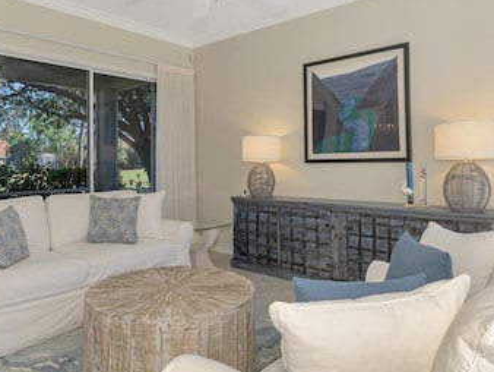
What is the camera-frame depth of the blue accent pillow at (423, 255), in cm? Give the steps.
Edge pixels: (385, 274), (452, 274)
Physical size across the line of sight ~ 25.3 cm
Size in pixels = 452 - 385 = 67 px
Focal length ~ 440 px
Depth = focal length * physical size / size in pixels = 440 * 25.3 / 67 = 166.1 cm
